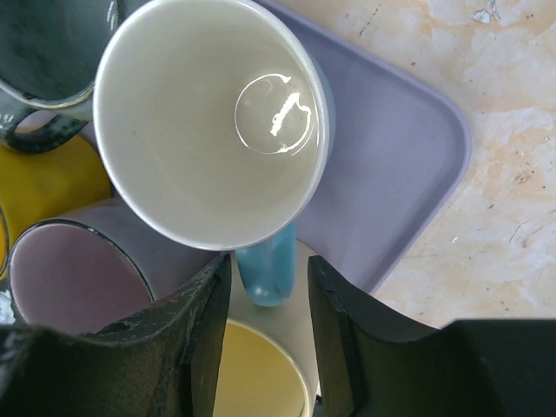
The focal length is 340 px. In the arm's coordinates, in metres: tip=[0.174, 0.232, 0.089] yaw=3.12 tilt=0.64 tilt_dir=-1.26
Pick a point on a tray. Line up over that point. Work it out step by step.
Tray: pixel (400, 155)
Going straight down, the gripper lands at: (269, 257)
Offset right in the image ≈ 0.058 m
Offset up in the image ≈ 0.038 m
Image right, in the arm's axes = (cos(yaw), sin(yaw)) = (cos(3.12), sin(3.12)) = (-1.000, 0.022)
Image up, in the arm's axes = (-sin(yaw), cos(yaw)) = (-0.022, -1.000)
Move = offset right × image right + offset up × image up = 0.058 × (-1.000, 0.022) + 0.038 × (-0.022, -1.000) = (-0.059, -0.037) m
Target = tip + move = (0.174, 0.232) + (-0.059, -0.037) = (0.115, 0.195) m
Distance to move = √((-0.059)² + (-0.037)²) = 0.070 m
Already lined up (within 0.02 m)? 0.070 ≥ 0.02, so no
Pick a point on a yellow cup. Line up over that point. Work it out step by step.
Yellow cup: pixel (53, 182)
Going straight down, the gripper lands at: (269, 257)
Offset right in the image ≈ -0.136 m
Offset up in the image ≈ 0.021 m
Image right, in the arm's axes = (cos(yaw), sin(yaw)) = (cos(3.12), sin(3.12)) = (-1.000, 0.022)
Image up, in the arm's axes = (-sin(yaw), cos(yaw)) = (-0.022, -1.000)
Move = offset right × image right + offset up × image up = -0.136 × (-1.000, 0.022) + 0.021 × (-0.022, -1.000) = (0.136, -0.024) m
Target = tip + move = (0.174, 0.232) + (0.136, -0.024) = (0.310, 0.208) m
Distance to move = √(0.136² + (-0.024)²) = 0.138 m
Already lined up (within 0.02 m)? 0.138 ≥ 0.02, so no
